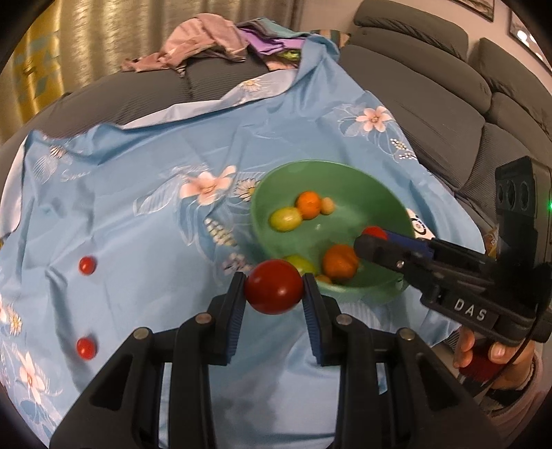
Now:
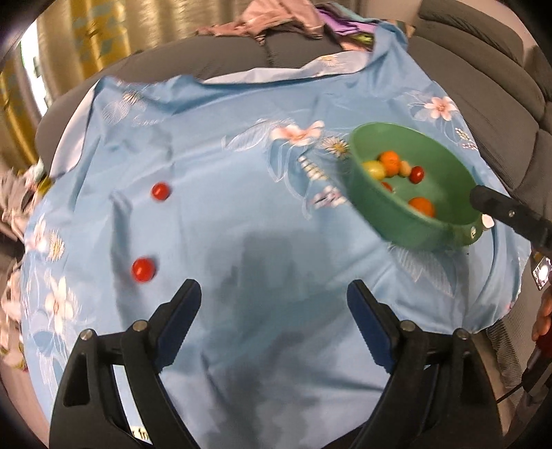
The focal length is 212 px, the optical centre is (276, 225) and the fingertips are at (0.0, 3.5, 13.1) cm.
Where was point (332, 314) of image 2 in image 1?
[253, 380]
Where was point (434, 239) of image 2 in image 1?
[352, 296]
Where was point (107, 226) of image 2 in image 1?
[49, 304]
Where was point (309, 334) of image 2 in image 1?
[234, 400]
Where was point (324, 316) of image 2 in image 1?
[245, 381]
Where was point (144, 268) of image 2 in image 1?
[86, 347]
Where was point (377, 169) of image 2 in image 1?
[292, 216]
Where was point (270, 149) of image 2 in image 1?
[180, 208]
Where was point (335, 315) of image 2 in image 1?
[256, 381]
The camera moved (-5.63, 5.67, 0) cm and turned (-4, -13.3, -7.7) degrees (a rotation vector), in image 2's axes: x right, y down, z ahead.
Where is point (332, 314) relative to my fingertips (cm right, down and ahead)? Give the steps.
Match in image 1: (253, 380)
Lens distortion: too large to triangulate
Depth by eye ≈ 17.6 cm
Right of the camera ≈ 5.1 cm
Down from the camera ≈ 8.0 cm
Offset = (right, down, depth) - fingertips = (5.1, 8.0, 17.6) - (0.0, 3.5, 13.1) = (5.1, 4.5, 4.5) cm
Between the fingers? no
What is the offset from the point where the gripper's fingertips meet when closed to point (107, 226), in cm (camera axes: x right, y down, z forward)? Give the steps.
Match in image 1: (49, 304)
Lens distortion: too large to triangulate
Depth by eye ≈ 21.7 cm
Right of the camera ≈ -22.6 cm
Down from the camera ≈ 0.1 cm
Offset = (right, down, depth) - fingertips = (-22.6, 0.1, 21.7) - (0.0, 3.5, 13.1) = (-22.6, -3.4, 8.6) cm
Between the fingers? no
